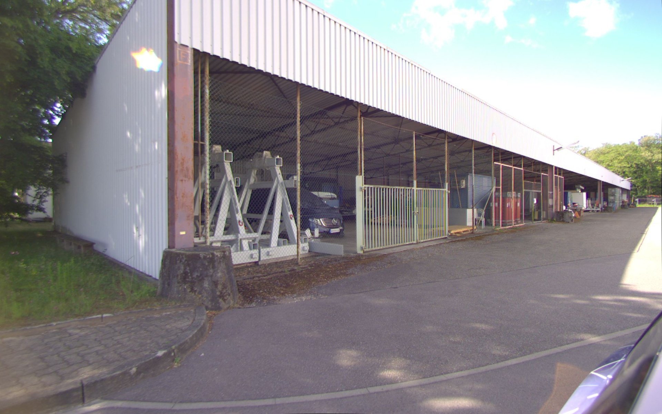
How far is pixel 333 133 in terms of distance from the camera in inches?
731

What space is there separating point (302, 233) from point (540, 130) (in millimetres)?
18870

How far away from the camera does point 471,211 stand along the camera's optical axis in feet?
52.6

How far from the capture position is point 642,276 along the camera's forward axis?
695 cm

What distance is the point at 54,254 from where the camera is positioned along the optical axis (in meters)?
8.58

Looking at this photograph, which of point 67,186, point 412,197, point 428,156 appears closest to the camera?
point 412,197

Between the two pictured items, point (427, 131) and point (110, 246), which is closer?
point (110, 246)

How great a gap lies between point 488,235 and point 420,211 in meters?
4.24

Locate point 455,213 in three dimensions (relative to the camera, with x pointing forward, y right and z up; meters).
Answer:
(16.24, 6.13, -0.46)

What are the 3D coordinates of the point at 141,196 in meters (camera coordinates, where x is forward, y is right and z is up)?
(6.77, -3.66, 0.13)

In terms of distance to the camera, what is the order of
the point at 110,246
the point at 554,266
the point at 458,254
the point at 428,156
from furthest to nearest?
the point at 428,156
the point at 458,254
the point at 110,246
the point at 554,266

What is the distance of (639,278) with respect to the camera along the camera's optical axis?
268 inches

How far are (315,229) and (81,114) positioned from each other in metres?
8.32

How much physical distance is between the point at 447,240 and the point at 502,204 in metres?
7.20

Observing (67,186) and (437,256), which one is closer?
(437,256)

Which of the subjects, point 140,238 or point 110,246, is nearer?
point 140,238

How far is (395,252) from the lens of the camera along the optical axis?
30.7 feet

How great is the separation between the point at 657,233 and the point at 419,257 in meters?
14.3

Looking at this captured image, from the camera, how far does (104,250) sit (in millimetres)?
8826

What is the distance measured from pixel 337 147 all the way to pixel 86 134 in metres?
14.4

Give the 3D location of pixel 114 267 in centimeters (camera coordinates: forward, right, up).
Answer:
(728, -450, -132)

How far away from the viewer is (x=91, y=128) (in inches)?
384

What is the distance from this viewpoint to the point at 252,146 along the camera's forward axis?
57.7 feet
